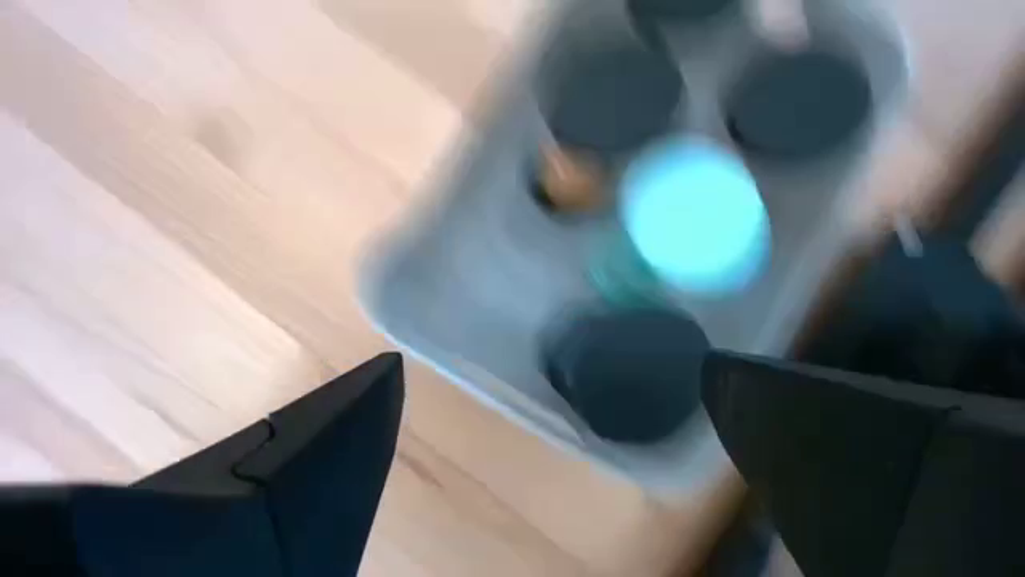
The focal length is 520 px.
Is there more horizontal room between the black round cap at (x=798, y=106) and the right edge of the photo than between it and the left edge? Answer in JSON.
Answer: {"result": "no"}
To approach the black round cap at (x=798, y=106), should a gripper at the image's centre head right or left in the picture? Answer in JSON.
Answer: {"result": "right"}
